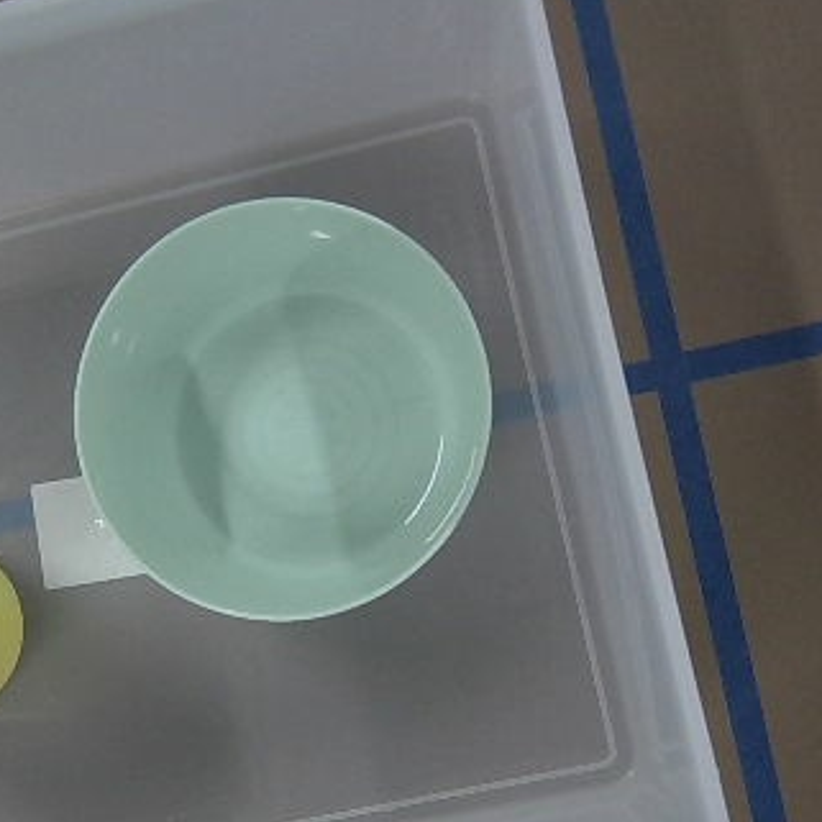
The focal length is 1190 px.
<question>Is the mint-green bowl @ [280, 395] too wide to grasp if the fingers open to 0.2 metres? Answer yes or no.</question>
<answer>No</answer>
<question>Which lateral direction should the mint-green bowl @ [280, 395] be displaced in so that it is horizontally centred in the frame, the camera remaining stationary?</question>
<answer>Right</answer>
